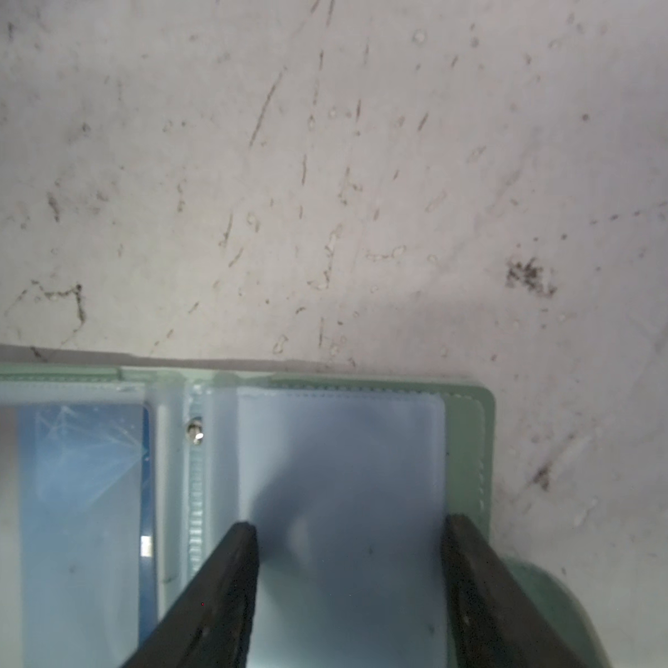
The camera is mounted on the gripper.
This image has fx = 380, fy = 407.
Input: Determine whether the blue card at <72, 480> is within 18 centimetres of the end-effector fingertips. Yes or no?
Output: Yes
